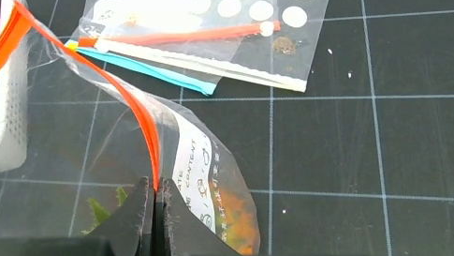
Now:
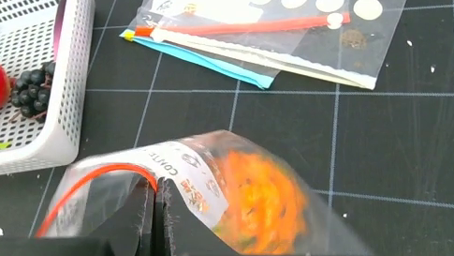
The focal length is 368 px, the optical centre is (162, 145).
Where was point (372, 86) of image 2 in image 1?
[303, 89]
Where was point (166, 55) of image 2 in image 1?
[110, 65]
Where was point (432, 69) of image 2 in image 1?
[349, 75]
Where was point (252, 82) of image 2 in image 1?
[196, 88]
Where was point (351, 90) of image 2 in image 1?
[284, 95]
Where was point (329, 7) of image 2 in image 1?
[261, 16]
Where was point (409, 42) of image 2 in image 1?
[329, 50]
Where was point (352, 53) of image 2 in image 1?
[284, 59]
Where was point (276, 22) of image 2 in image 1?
[213, 32]
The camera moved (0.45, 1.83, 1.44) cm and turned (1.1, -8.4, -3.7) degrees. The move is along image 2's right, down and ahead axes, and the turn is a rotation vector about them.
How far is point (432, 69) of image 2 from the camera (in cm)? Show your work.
Match in image 1: (349, 75)
Lens distortion: too large to triangulate
Depth ≈ 35.2 cm
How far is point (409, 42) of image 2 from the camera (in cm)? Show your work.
Match in image 1: (329, 50)
Lens distortion: small
Without the rotation = (329, 50) rotated by (-1.1, 8.4, 3.7) degrees = (404, 63)
Disparity in y = 63 − 42 = 21 px
Pixels from centre = 63 − 145 = -82 px
Depth = (focal length × move down − pixels from centre × move ahead) ÷ disparity = (368 × 1.83 − (-82) × 1.44) ÷ 21 = (673.44 − (-118.08)) ÷ 21 = 791.52 ÷ 21 = 37.7 cm
